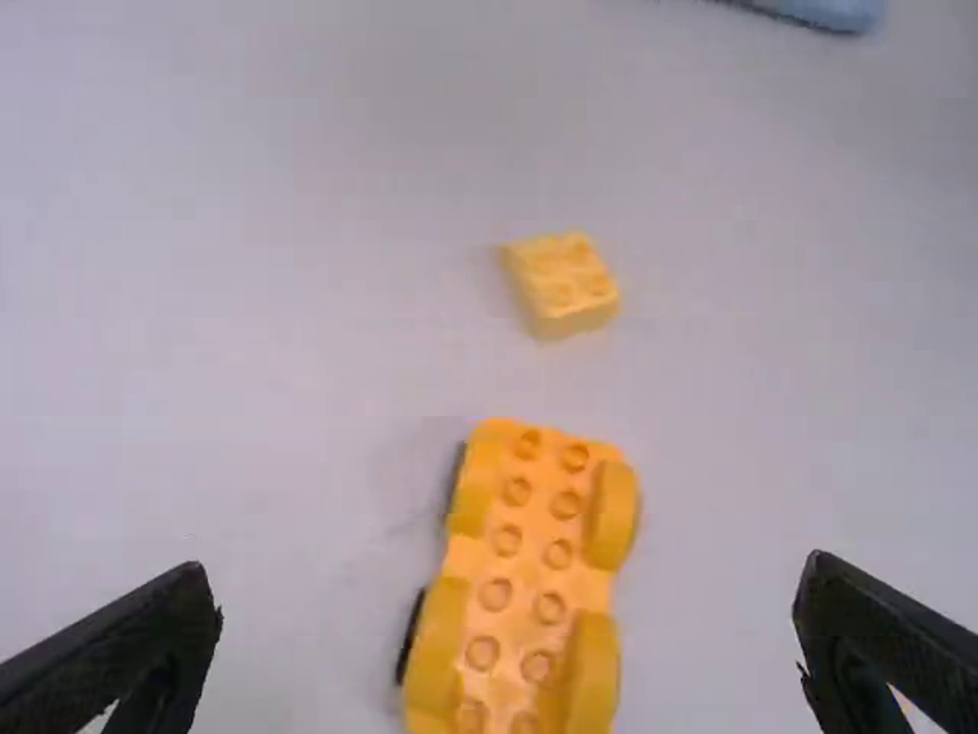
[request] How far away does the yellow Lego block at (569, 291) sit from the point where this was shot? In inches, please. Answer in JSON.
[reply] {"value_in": 9.1}
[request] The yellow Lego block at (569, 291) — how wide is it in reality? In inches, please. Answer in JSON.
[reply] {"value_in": 1.5}
